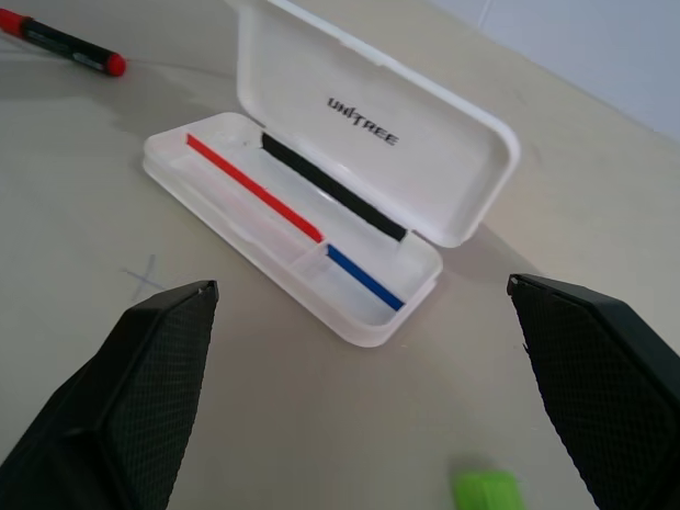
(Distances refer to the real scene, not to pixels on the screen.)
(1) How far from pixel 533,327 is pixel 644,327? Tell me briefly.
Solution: About 1.0 in, straight-line.
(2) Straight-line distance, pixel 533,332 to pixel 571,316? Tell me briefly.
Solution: Somewhere around 0.6 in.
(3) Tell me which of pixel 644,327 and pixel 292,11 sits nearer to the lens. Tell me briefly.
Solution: Pixel 644,327 is closer.
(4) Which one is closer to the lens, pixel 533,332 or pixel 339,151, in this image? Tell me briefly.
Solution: Pixel 533,332 is the nearer one.
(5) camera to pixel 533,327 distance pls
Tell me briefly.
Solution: Approximately 3.6 in.
